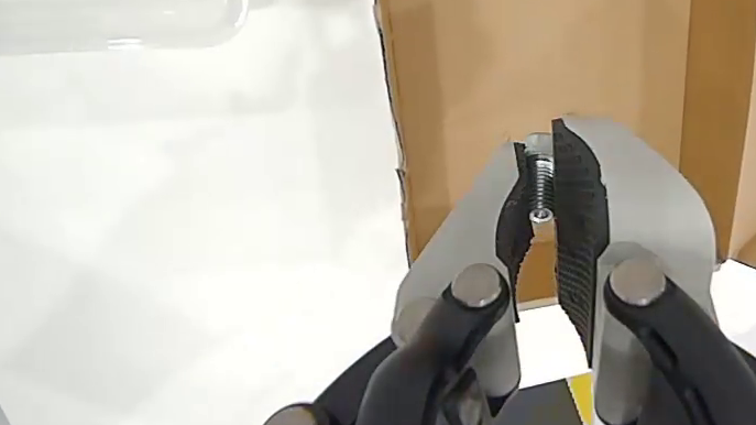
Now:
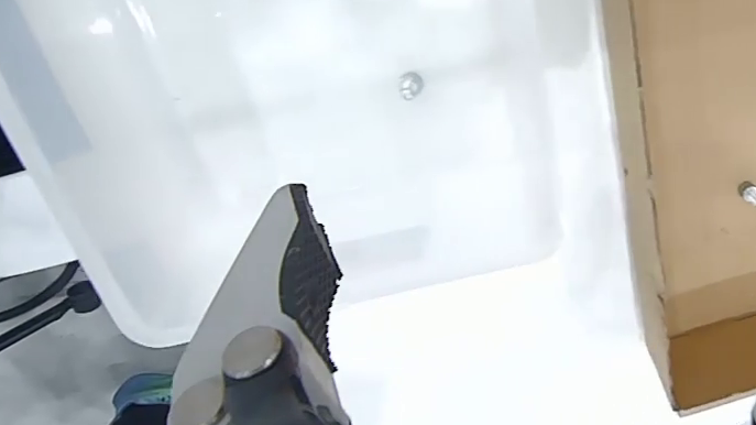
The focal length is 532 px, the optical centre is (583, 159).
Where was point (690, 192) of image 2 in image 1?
[466, 77]
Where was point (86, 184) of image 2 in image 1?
out of view
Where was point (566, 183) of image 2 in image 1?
[318, 39]
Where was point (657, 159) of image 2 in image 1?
[426, 30]
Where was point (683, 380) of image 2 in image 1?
hidden
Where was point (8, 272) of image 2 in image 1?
out of view
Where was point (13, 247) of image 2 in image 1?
out of view
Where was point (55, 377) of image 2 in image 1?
out of view
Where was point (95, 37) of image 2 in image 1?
out of view
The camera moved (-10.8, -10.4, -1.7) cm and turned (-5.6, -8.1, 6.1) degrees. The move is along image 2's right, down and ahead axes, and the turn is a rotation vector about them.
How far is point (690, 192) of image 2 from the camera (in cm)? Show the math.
Match in image 1: (466, 77)
Lens distortion: small
Corrected for the turn = (466, 77) rotated by (5.6, 8.1, -6.1) degrees = (531, 34)
Parallax in x = 531 - 690 = -159 px
Pixels from centre = 531 - 583 = -52 px
Depth = (focal length * move right - pixels from centre * move ahead) / parallax = (532 * (-10.8) - (-52) * (-1.7)) / (-159) = (-5745.6 - 88.4) / (-159) = -5834 / (-159) = 36.7 cm
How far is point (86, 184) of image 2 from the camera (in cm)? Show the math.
Match in image 1: out of view, so can't triangulate
Depth: about 23.3 cm
